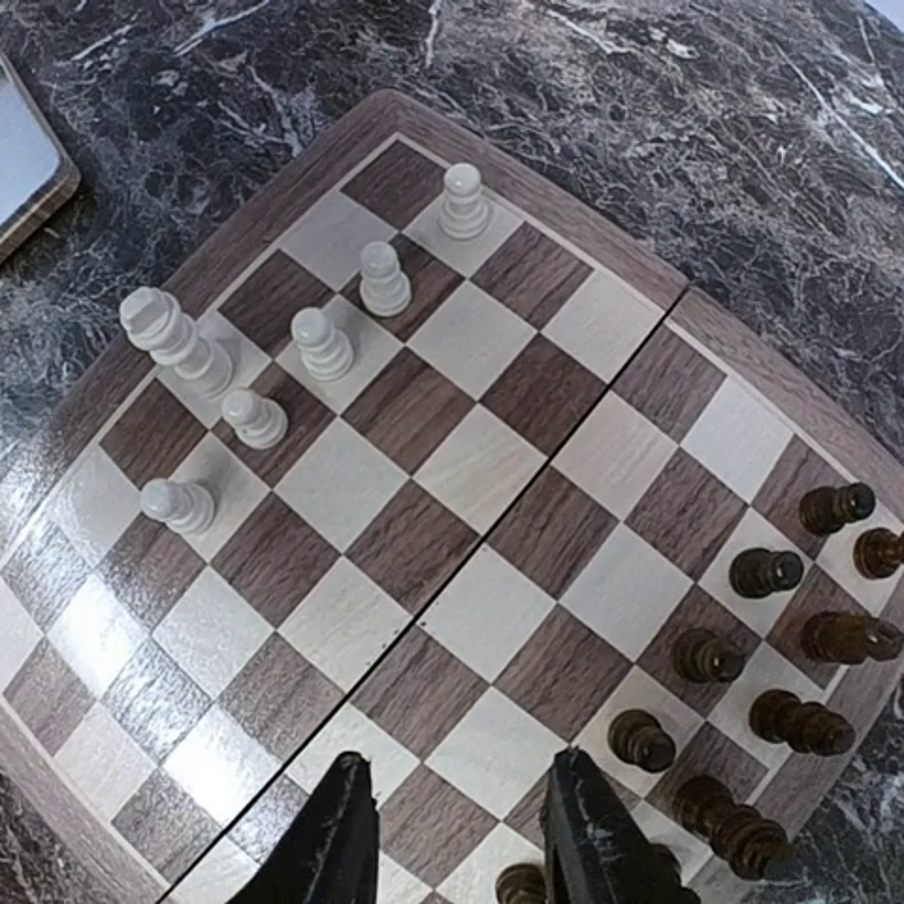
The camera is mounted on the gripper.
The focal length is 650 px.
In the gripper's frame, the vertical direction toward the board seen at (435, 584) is down.
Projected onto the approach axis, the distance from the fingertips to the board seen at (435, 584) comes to 9 centimetres.
